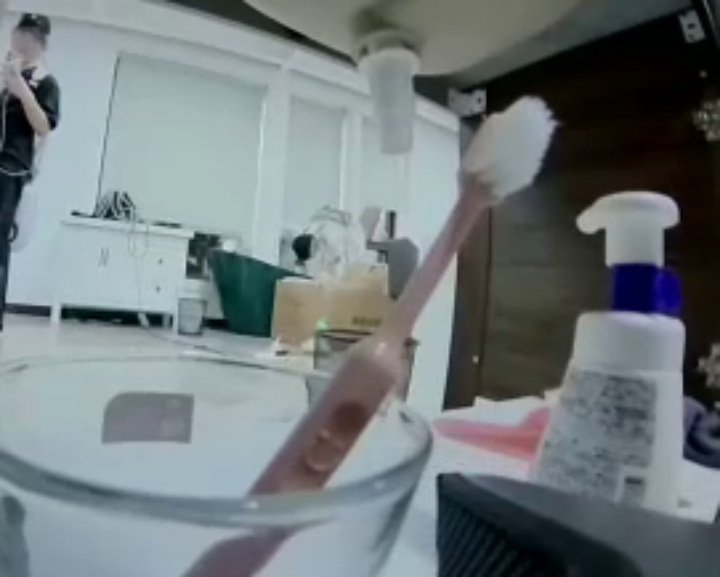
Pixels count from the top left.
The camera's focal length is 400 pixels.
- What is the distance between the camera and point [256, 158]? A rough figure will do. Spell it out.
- four hundred one centimetres
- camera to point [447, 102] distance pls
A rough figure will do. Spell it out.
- seventy-three centimetres
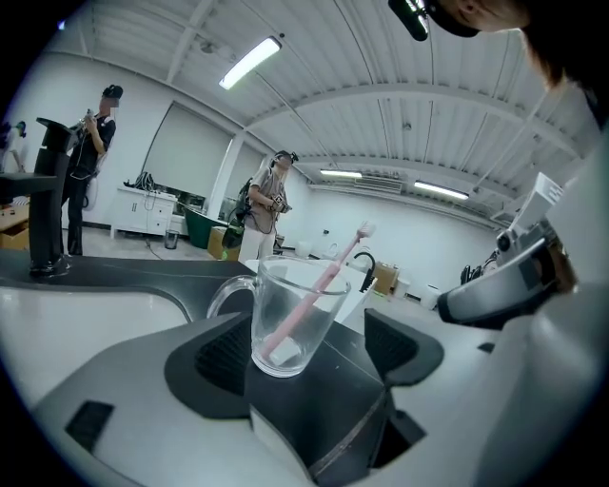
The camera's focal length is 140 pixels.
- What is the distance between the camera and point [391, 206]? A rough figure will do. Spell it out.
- three hundred seventy-seven centimetres
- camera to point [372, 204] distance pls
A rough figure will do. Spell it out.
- four hundred seven centimetres
